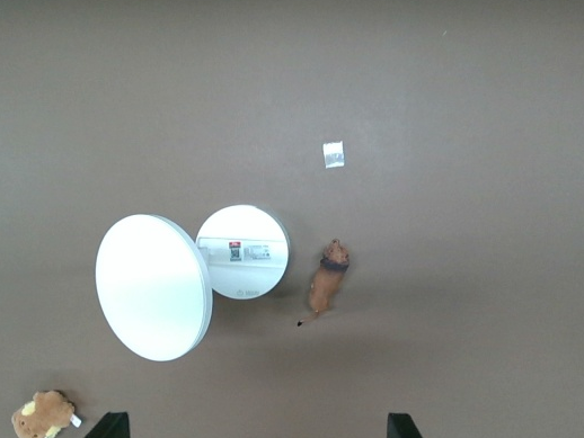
Find the lion and give the pixel. Answer: [326, 283]
